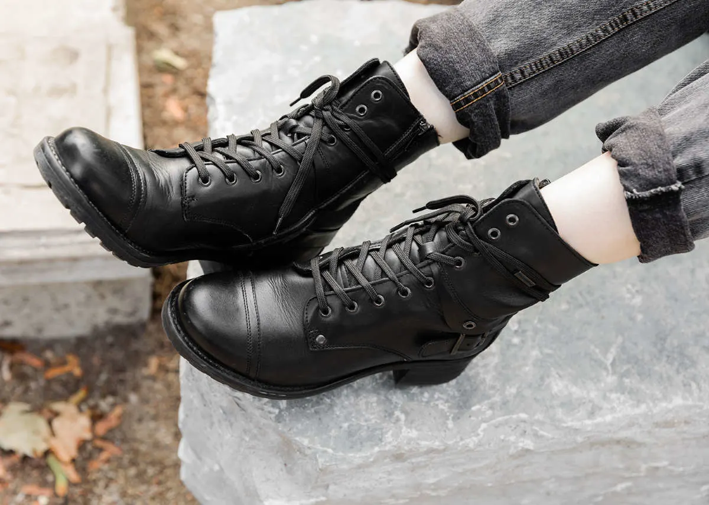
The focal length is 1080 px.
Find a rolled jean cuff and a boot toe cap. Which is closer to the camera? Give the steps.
Rolled jean cuff: at (648, 183), depth ≈ 79.4 cm
Boot toe cap: at (217, 321), depth ≈ 88.4 cm
Comparison: 79.4 < 88.4
Answer: rolled jean cuff
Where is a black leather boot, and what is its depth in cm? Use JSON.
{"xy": [379, 300], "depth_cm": 90.0}
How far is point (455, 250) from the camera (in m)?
0.87
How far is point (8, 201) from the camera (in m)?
1.21
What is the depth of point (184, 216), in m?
0.90
